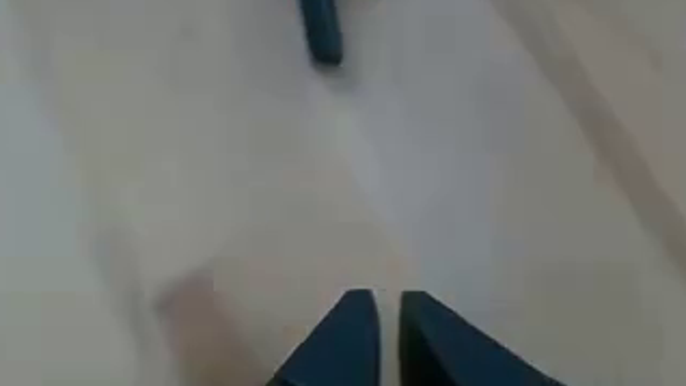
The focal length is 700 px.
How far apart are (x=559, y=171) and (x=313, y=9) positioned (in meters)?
0.05

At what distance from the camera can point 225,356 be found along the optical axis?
12.2 centimetres

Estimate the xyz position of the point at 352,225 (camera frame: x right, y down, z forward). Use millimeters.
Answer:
(2, 6, 123)

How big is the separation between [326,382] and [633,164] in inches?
2.76

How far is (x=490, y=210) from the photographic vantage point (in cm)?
11.9

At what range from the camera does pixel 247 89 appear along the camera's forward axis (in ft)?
0.43

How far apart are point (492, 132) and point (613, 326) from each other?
3.7 centimetres

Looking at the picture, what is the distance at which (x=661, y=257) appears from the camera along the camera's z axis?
0.11 meters

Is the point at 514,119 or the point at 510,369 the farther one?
the point at 514,119

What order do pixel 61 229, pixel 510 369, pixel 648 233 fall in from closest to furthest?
pixel 510 369 → pixel 648 233 → pixel 61 229

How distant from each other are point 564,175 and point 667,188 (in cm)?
1.6

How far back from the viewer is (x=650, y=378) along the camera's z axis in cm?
10.9

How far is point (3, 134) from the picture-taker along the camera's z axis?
0.463 ft

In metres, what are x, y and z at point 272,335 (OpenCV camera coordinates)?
(-0.012, 0.025, 0.122)

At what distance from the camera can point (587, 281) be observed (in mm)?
114

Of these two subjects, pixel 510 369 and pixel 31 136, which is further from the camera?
pixel 31 136

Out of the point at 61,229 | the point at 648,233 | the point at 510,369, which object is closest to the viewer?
the point at 510,369

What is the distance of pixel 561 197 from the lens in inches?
4.61

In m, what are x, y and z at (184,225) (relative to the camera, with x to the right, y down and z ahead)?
(-0.029, 0.006, 0.129)

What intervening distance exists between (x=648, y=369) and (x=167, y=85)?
99 millimetres

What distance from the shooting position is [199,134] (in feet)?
0.43

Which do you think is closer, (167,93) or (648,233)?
(648,233)
